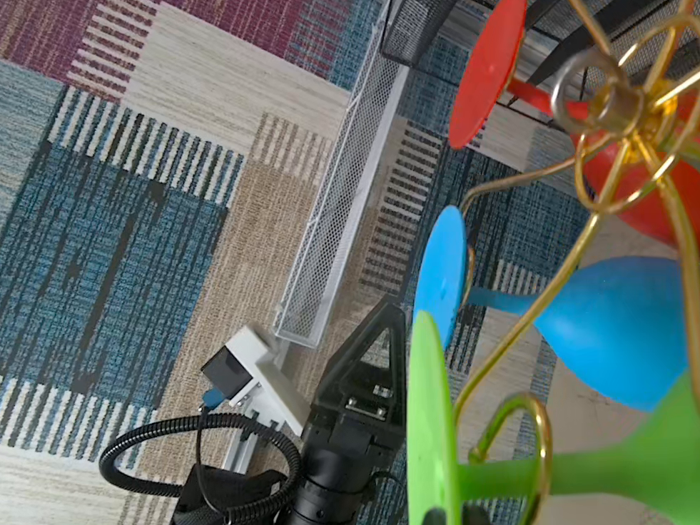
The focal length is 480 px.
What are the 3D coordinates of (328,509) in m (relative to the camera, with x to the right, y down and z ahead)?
(-0.012, 0.168, 0.360)

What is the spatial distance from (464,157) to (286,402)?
499 millimetres

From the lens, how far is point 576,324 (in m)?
0.226

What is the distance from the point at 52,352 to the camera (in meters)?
0.661

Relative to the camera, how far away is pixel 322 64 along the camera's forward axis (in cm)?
72.3

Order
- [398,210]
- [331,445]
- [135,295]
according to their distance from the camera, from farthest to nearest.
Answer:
[398,210]
[135,295]
[331,445]

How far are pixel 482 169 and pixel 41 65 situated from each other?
581mm

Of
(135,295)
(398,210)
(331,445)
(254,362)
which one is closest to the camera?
(331,445)

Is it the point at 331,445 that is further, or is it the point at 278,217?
the point at 278,217

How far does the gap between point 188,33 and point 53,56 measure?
153 mm

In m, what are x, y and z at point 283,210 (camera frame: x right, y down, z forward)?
(-0.084, -0.068, 0.705)

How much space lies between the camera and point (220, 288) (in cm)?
69.0

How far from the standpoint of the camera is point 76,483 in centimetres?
65.6

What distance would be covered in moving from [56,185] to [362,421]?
1.718 ft

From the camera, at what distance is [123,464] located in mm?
661

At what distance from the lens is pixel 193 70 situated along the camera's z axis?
2.295 feet

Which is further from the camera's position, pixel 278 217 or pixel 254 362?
pixel 278 217

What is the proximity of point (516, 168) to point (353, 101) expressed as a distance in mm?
277

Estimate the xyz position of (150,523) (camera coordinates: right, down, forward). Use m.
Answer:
(-0.237, 0.304, 0.664)

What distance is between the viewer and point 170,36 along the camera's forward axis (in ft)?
2.289

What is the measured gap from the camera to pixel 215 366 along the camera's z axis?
1.235 feet

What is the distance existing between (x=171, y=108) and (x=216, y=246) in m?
0.176

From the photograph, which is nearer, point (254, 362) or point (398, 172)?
point (254, 362)
